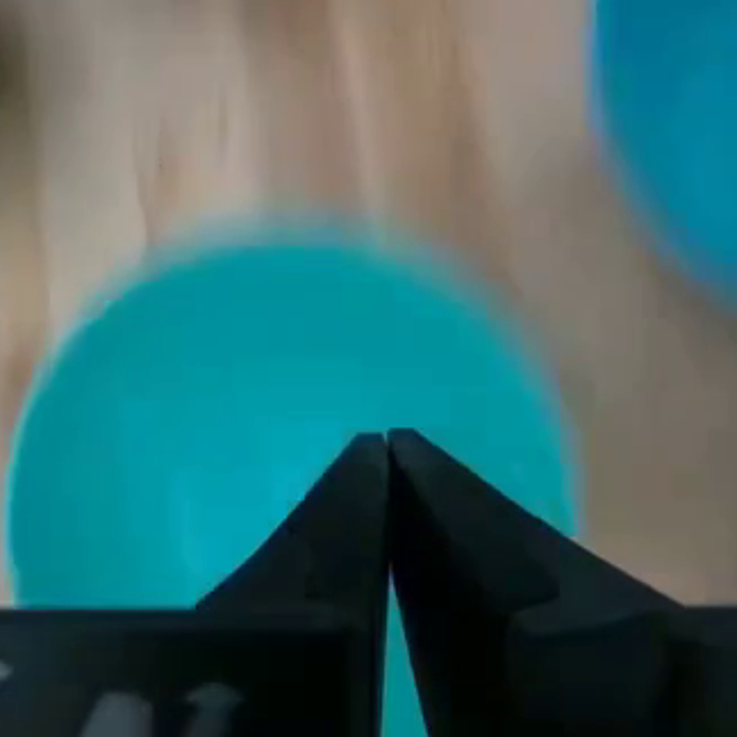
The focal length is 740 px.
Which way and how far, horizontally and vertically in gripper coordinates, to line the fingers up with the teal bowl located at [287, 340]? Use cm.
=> 1.8 centimeters to the left and 2.5 centimeters down
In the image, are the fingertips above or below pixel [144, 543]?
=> above
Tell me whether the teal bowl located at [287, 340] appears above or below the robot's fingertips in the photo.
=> above
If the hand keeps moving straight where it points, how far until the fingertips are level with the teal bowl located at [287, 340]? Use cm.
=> approximately 12.0 centimeters
